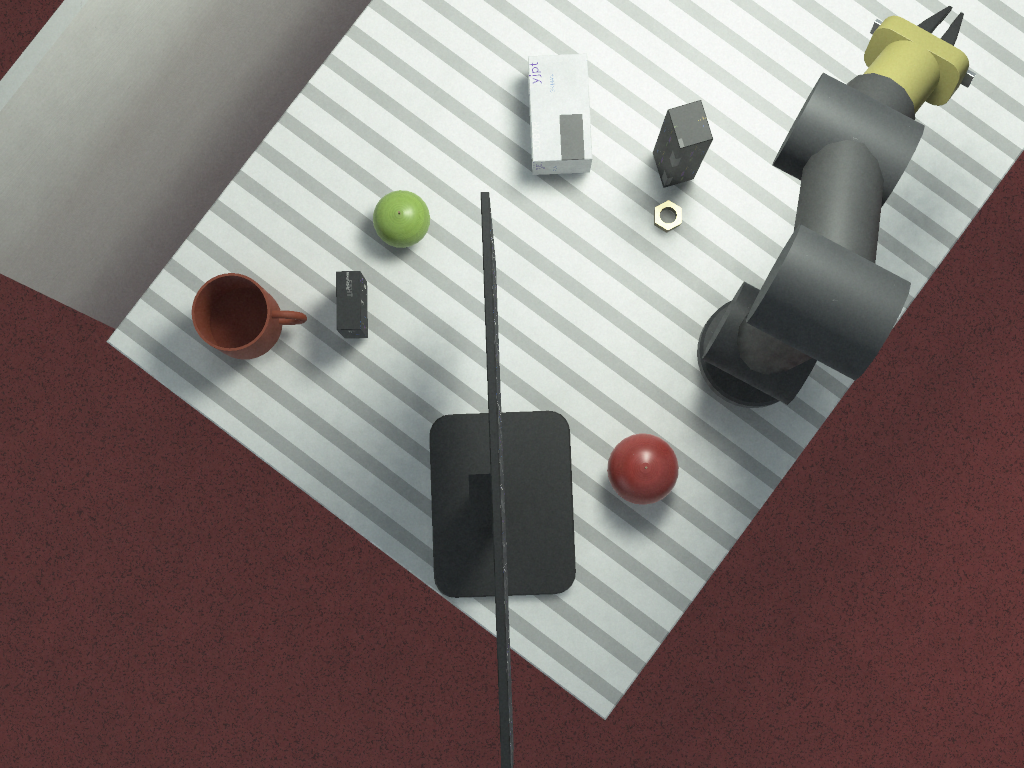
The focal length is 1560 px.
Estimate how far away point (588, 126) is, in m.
1.85
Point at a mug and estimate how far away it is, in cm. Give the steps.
Location: (239, 316)
Edges: (198, 290), (275, 342)
Size in pixels = √((275 - 198)² + (342 - 290)²) = 93 px
Actual size ≈ 10.9 cm
Depth = focal length × actual size / size in pixels = 1560 × 10.9 / 93 = 182.8 cm
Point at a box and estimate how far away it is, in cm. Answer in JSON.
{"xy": [682, 143], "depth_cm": 171.8}
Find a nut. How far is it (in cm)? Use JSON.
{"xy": [674, 209], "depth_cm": 189.8}
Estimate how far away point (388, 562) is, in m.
2.77
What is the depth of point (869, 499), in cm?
277.1
